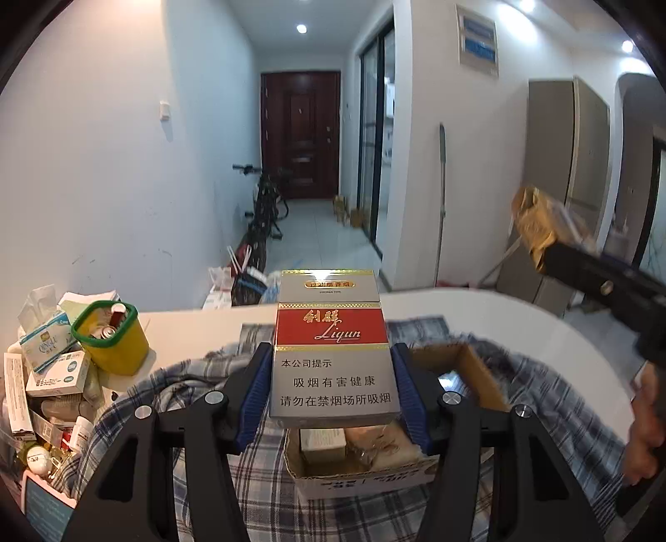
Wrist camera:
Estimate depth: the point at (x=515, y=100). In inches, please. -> The distance from the camera to the point at (x=515, y=100) is 41.6in.
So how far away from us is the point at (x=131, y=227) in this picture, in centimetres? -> Along the camera's viewing axis, the point at (x=131, y=227) is 71.6cm out.
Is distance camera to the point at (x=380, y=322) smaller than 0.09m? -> No
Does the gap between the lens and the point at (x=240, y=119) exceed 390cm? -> No
